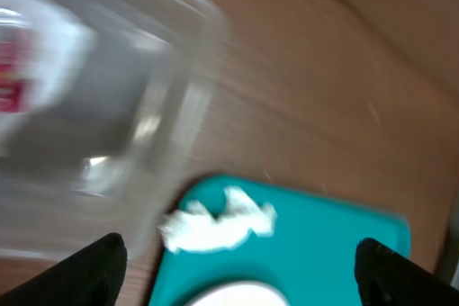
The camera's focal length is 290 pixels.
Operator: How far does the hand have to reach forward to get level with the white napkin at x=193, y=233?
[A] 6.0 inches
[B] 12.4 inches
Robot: [A] 6.0 inches
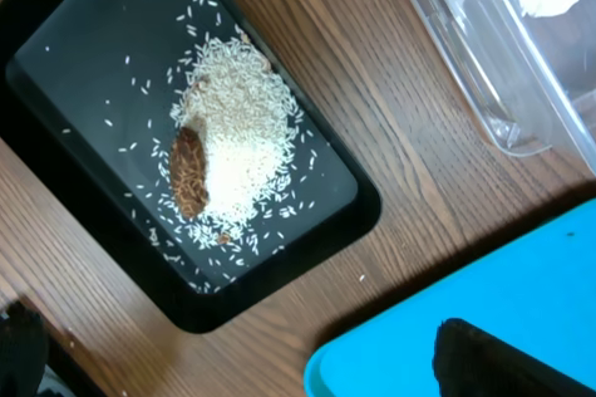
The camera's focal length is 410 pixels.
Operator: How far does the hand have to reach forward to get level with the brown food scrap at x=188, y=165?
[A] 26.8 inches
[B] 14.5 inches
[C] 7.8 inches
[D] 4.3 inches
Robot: [C] 7.8 inches
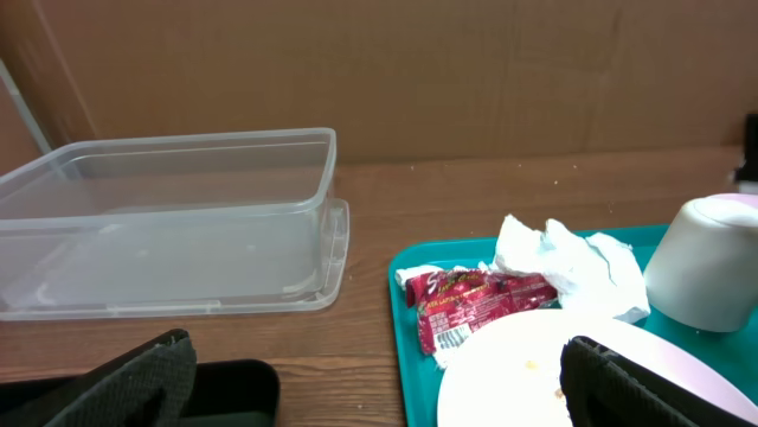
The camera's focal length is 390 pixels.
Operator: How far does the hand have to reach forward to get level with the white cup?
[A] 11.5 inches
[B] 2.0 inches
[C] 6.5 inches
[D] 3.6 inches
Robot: [C] 6.5 inches
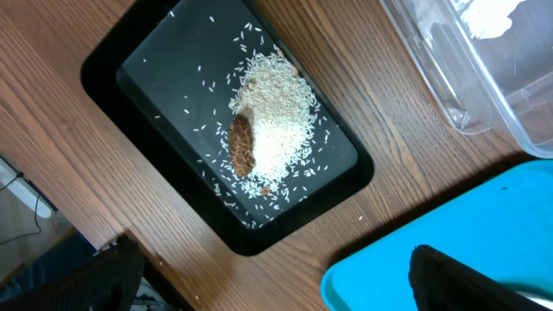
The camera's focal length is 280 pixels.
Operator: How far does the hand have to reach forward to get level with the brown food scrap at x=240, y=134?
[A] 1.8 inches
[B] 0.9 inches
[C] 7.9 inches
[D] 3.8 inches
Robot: [C] 7.9 inches
